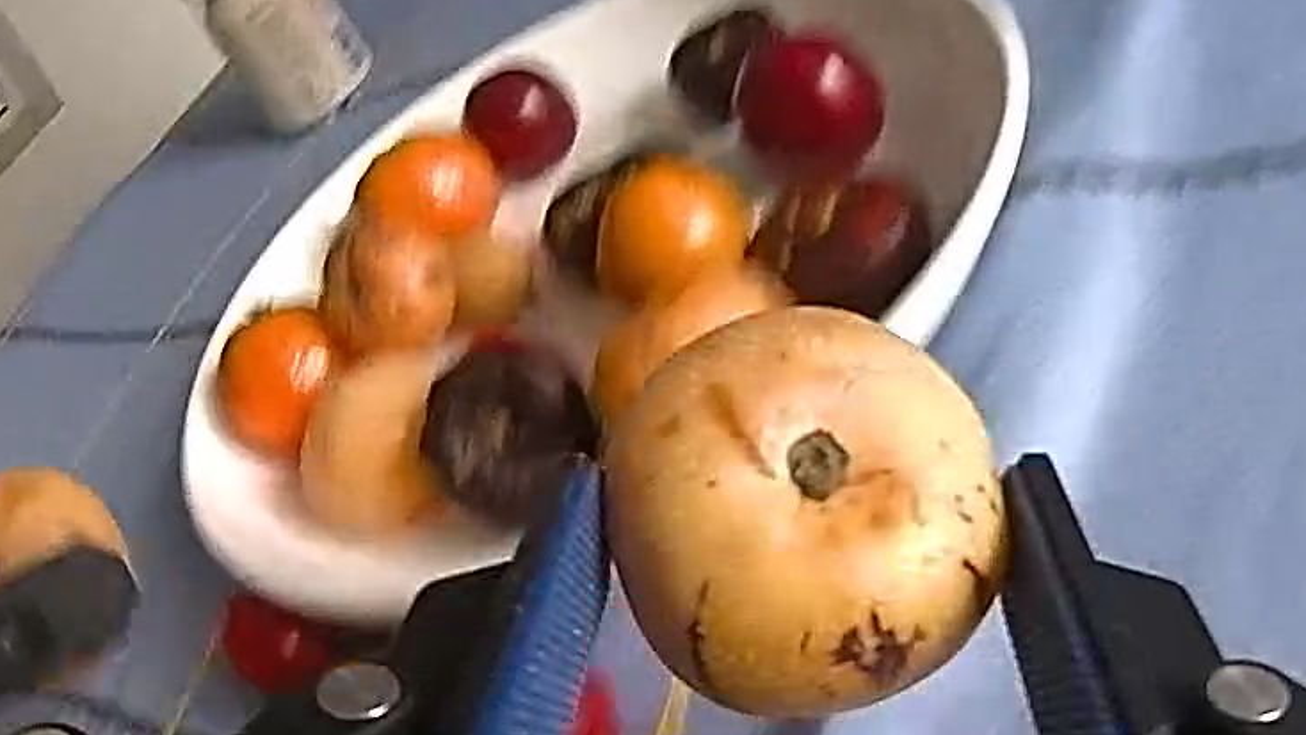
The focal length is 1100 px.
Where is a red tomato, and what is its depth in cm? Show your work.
Location: (810, 98)
Endpoints: (737, 97), (882, 104)
Span in pixels = √((882 - 737)² + (104 - 97)²) = 145 px
Physical span ≈ 3.9 cm
Distance from the camera = focal length · physical span / span in pixels = 1100 · 3.9 / 145 = 29.6 cm
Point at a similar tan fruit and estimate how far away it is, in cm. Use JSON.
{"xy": [810, 540], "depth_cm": 10.5}
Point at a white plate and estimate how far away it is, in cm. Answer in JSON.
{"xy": [919, 18], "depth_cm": 30.9}
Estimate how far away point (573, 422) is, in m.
0.23
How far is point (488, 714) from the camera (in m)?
0.07
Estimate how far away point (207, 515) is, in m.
0.24
